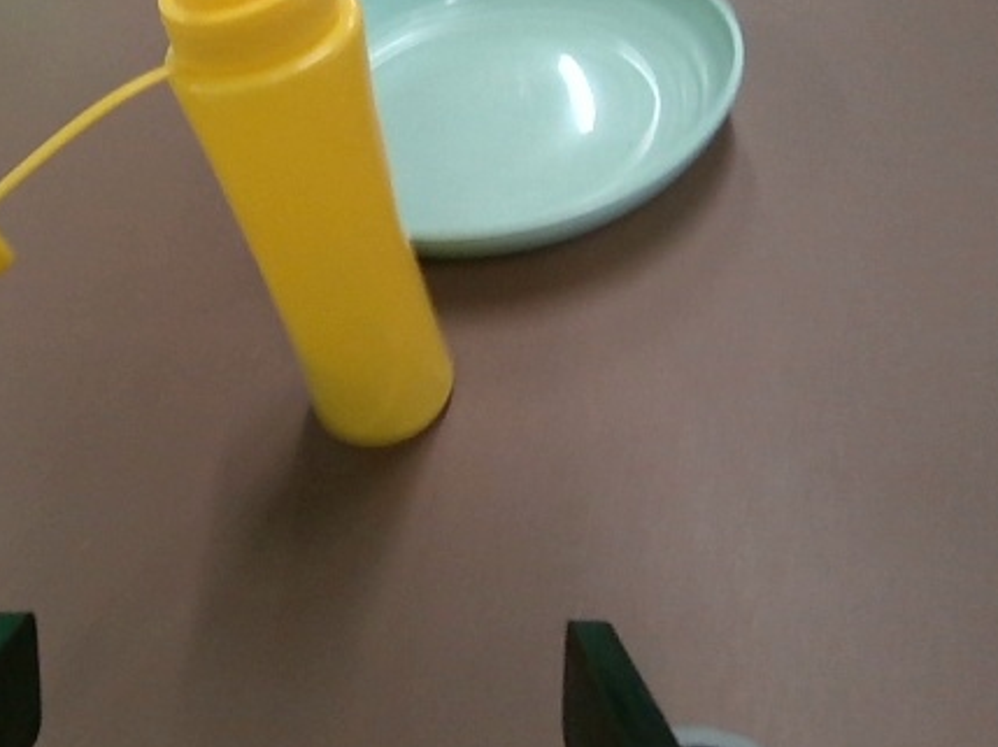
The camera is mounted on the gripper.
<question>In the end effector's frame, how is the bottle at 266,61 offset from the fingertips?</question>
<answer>Left: 1.0 cm, up: 10.8 cm, forward: 3.3 cm</answer>
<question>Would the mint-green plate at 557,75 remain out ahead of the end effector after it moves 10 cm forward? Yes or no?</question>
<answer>Yes</answer>
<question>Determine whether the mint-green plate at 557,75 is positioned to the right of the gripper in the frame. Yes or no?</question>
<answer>Yes</answer>
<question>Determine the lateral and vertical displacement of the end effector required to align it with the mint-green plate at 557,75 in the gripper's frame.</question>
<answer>Right: 9.3 cm, up: 13.4 cm</answer>
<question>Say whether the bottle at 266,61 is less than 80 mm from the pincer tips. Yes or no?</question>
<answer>No</answer>
